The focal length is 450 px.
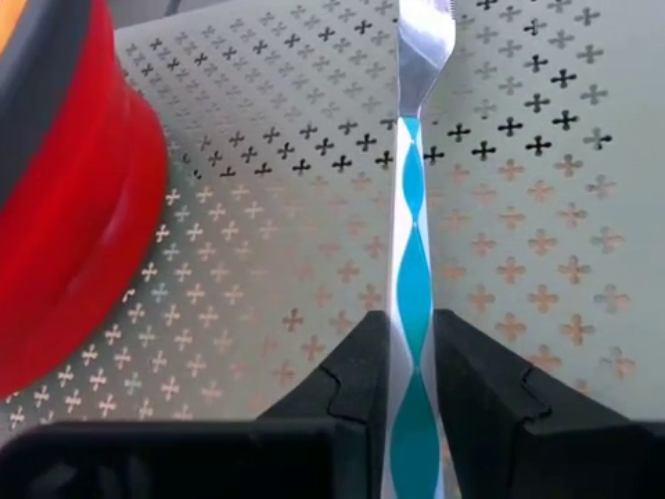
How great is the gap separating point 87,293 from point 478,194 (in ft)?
0.405

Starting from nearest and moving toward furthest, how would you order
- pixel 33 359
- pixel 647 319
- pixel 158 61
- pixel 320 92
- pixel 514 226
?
pixel 647 319
pixel 514 226
pixel 33 359
pixel 320 92
pixel 158 61

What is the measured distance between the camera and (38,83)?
98 millimetres

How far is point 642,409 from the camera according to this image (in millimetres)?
95

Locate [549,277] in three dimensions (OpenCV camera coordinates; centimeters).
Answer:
(5.8, 0.8, 11.4)

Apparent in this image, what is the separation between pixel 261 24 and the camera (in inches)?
8.04

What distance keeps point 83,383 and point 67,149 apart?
0.290ft

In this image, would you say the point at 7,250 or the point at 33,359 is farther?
the point at 33,359

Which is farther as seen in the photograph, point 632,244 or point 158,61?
point 158,61

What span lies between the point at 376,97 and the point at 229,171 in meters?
0.063

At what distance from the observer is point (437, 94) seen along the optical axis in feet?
0.497

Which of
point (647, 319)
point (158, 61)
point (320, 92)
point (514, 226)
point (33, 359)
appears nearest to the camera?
point (647, 319)

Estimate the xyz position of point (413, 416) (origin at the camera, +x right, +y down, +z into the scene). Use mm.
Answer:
(19, 39, 102)

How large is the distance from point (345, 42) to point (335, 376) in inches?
5.91

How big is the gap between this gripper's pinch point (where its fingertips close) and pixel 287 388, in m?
0.044

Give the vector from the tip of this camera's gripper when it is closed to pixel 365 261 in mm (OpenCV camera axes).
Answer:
(-8, -15, 29)

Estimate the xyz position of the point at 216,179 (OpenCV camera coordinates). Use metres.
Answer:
(-0.044, -0.027, 0.175)

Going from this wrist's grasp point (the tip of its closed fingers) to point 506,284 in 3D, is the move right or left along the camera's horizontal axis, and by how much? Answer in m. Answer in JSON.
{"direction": "right", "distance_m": 0.029}

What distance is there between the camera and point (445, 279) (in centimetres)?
12.5

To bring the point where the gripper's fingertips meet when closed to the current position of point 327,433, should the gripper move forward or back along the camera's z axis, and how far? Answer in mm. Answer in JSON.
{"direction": "back", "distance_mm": 74}

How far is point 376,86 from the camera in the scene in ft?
0.537

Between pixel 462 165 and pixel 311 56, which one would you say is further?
pixel 311 56

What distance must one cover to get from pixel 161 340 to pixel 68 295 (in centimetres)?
3.2

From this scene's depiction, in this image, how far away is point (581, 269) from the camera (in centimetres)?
11.2

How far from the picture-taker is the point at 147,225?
0.513ft

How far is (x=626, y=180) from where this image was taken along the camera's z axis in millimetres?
115
